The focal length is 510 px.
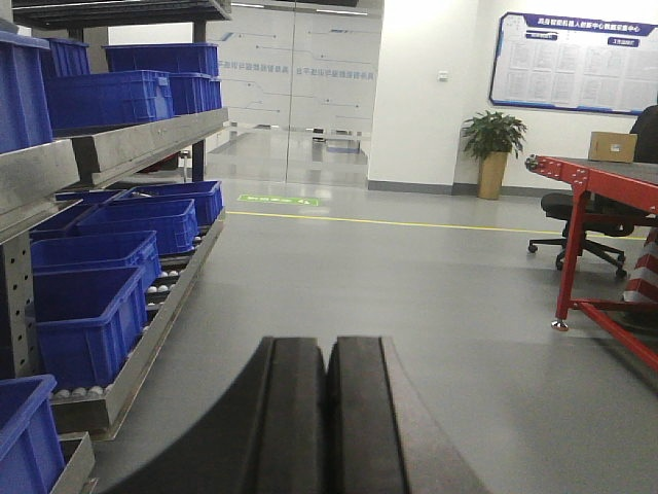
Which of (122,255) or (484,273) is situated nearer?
(122,255)

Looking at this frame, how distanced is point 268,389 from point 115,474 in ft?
4.902

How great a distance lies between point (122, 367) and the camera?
1208 millimetres

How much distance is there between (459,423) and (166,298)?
40.68 inches

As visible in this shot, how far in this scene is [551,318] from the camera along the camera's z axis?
2.534 m

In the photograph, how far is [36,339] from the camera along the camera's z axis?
0.953 metres

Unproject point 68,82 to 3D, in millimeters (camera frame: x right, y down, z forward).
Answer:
(-758, -430, 1537)

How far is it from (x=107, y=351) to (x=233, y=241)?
2352mm

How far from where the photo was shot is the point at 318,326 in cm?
227.0

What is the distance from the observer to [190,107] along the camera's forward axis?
191.8cm

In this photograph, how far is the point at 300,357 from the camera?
103 mm

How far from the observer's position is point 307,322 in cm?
229.9

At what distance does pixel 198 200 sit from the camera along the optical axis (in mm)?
2449

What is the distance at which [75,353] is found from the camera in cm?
110.9

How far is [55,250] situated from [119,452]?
0.737m

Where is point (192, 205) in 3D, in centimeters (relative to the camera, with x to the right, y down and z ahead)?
(-55.7, -8.7, 223.3)

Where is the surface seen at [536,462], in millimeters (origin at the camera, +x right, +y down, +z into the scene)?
(636, 697, 1499)

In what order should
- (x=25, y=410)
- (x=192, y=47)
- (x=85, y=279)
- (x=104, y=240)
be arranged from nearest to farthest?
(x=25, y=410)
(x=85, y=279)
(x=104, y=240)
(x=192, y=47)

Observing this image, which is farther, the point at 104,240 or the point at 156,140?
the point at 104,240

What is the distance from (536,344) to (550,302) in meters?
0.585

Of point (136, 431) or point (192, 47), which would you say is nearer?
point (136, 431)

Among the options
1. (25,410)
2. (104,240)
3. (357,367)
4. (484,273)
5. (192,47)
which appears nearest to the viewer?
(357,367)

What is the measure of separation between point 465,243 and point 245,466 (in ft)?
12.622
